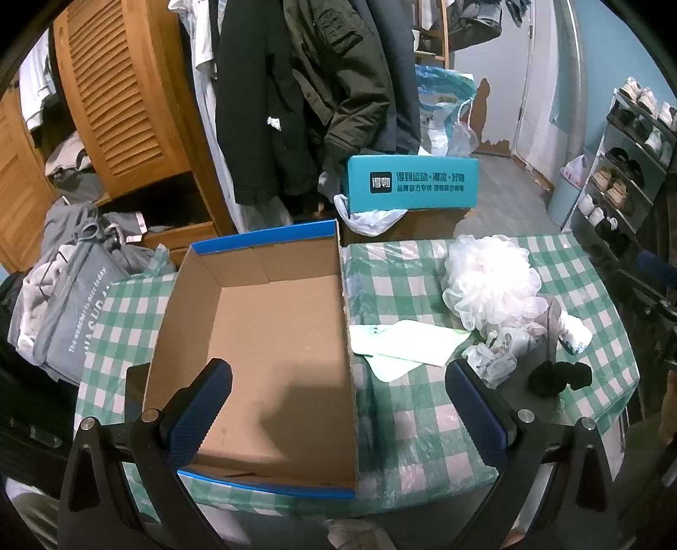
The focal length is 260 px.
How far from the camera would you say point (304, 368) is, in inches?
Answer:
13.1
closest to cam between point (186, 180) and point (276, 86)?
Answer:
point (276, 86)
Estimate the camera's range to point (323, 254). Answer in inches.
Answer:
14.6
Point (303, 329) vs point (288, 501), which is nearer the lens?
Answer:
point (288, 501)
